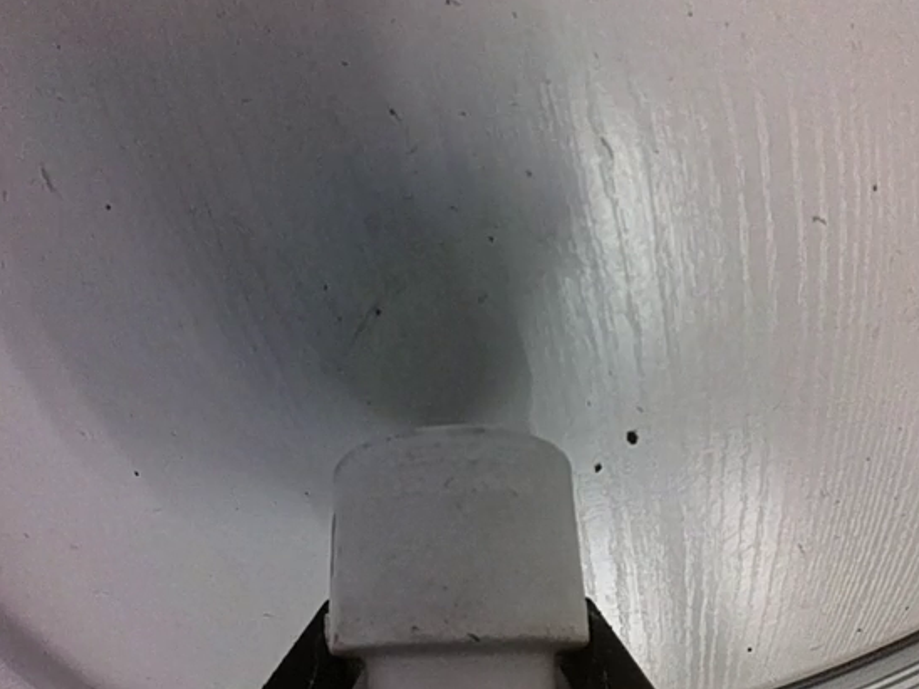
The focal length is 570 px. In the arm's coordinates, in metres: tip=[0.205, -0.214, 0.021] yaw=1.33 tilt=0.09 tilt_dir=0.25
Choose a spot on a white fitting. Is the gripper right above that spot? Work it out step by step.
White fitting: pixel (456, 599)
Where the gripper would land: (461, 514)
Gap right in the image ≈ -0.002 m
Gap up in the image ≈ 0.027 m (measured parallel to the ground, though from here the point appears below the landing spot)
Image right, in the arm's axes = (cos(yaw), sin(yaw)) = (cos(1.33), sin(1.33)) = (0.238, 0.971)
Image up, in the arm's axes = (-sin(yaw), cos(yaw)) = (-0.971, 0.238)
Move = gap right × image right + gap up × image up = -0.002 × (0.238, 0.971) + 0.027 × (-0.971, 0.238) = (-0.027, 0.004) m
Goal = tip + move = (0.205, -0.214) + (-0.027, 0.004) = (0.178, -0.210) m
Distance to move = √((-0.027)² + 0.004²) = 0.027 m
Lined up (within 0.02 m)? 0.027 ≥ 0.02, so no
